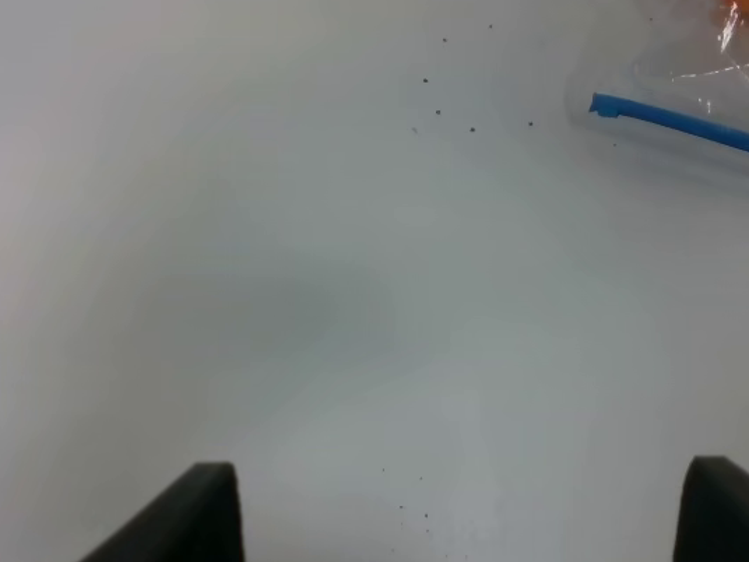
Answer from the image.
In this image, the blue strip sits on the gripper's right.
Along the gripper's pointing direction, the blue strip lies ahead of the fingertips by 37.7 cm.
